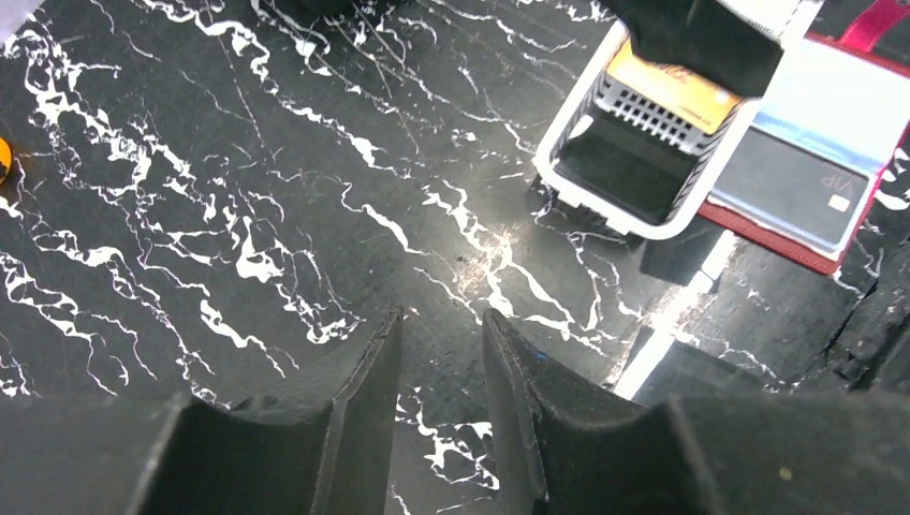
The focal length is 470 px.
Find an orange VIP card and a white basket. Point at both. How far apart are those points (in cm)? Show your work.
Orange VIP card: at (677, 90), depth ≈ 31.9 cm
White basket: at (598, 90), depth ≈ 33.2 cm
Difference in the image plane ≈ 5.1 cm
Depth difference = 33.2 - 31.9 = 1.3 cm
Total distance = sqrt(difference in the image plane^2 + depth difference^2) = sqrt(5.1^2 + 1.3^2) = 5.3 cm
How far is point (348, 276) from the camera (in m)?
0.35
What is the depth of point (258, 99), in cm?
39.0
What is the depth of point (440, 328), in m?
0.34
